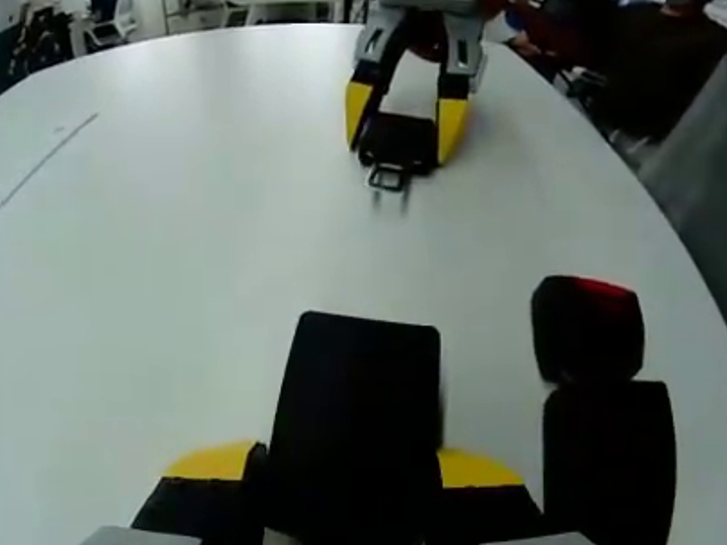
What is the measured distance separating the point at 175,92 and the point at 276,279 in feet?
1.06

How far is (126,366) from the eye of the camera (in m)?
0.14

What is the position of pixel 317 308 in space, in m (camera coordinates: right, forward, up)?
(-0.020, 0.169, -0.016)

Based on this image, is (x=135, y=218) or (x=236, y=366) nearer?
(x=236, y=366)

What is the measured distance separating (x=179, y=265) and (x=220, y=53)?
458 millimetres

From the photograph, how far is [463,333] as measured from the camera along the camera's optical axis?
0.540 ft

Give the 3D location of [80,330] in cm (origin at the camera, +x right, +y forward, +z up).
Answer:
(-13.9, 14.9, -2.9)

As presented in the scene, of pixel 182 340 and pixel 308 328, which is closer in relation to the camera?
pixel 308 328

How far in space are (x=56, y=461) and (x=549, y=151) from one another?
39.3cm

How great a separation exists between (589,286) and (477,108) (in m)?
0.26

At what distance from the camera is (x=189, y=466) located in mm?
81

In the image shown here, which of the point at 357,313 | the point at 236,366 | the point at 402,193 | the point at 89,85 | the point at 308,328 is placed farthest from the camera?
the point at 89,85

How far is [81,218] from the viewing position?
206 millimetres

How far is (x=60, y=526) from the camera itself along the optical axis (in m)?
0.09

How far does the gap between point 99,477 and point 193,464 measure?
0.07 metres

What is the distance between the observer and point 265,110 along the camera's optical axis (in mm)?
315

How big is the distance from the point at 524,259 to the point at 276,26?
2.264 ft

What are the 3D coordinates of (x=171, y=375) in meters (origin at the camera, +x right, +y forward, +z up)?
(-0.079, 0.140, -0.043)

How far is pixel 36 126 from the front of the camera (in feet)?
1.09

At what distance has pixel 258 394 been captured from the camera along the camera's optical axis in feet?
0.46

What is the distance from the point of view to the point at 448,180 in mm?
248

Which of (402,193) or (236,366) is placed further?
(402,193)

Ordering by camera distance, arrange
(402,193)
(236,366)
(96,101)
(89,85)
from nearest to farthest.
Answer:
(236,366), (402,193), (96,101), (89,85)
